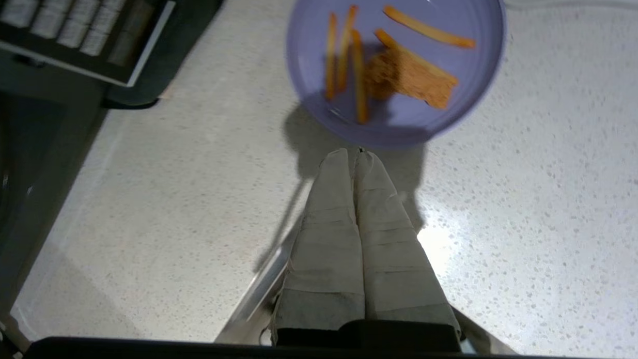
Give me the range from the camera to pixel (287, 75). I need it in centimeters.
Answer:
~33.1 cm
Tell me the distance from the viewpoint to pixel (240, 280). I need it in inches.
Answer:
~13.9 in
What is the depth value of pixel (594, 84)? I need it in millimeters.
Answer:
~291 mm
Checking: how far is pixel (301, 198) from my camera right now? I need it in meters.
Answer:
~0.335 m
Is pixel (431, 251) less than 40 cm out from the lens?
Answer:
Yes
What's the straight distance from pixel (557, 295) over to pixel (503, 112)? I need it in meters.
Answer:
~0.176 m
